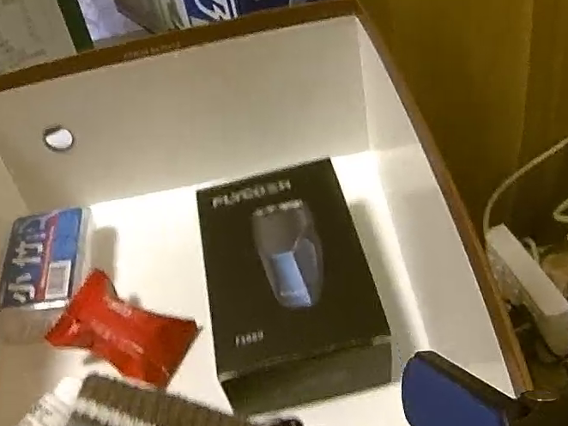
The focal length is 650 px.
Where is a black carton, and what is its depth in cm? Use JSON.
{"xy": [297, 319], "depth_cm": 28.9}
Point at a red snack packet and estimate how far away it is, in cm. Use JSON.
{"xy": [140, 342], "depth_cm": 32.7}
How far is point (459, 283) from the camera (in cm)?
22.9
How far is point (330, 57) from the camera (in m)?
0.370
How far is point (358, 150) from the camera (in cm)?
41.7
